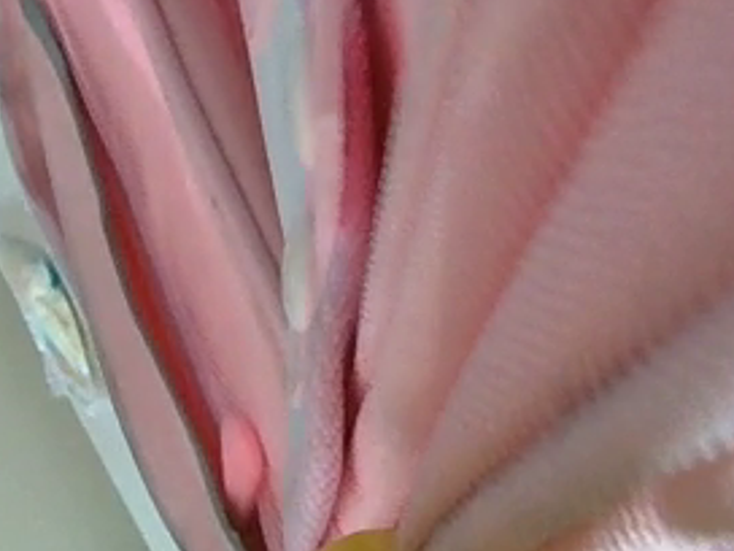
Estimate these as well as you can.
the spot at pixel x=66, y=414 depth from viewpoint: 80.8cm
depth of the spot at pixel x=20, y=228: 64.4cm
closer: the spot at pixel x=87, y=476 or the spot at pixel x=36, y=236: The spot at pixel x=36, y=236
estimated depth of the spot at pixel x=4, y=509: 78.2cm
the spot at pixel x=85, y=503 distance from viewpoint: 81.0cm
camera-to-spot at pixel x=136, y=530 distance: 82.8cm
